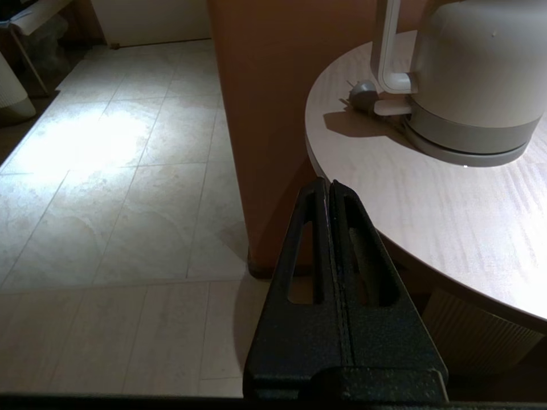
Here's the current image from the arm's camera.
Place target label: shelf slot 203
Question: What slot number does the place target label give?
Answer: Slot 203

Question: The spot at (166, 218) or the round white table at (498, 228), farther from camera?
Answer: spot at (166, 218)

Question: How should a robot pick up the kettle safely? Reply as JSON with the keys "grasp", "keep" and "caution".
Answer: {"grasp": "the handle", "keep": "upright", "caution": "it may hold hot water, so move slowly and avoid tipping it"}

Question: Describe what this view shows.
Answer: A black two-fingered gripper points forward with its fingers together, beside a pale tabletop with a rounded edge and an electric kettle on it. To the left, a wood-look floor meets light tiles with a bright patch of light on them. A reddish-brown wall stands between the tiled area and the table.

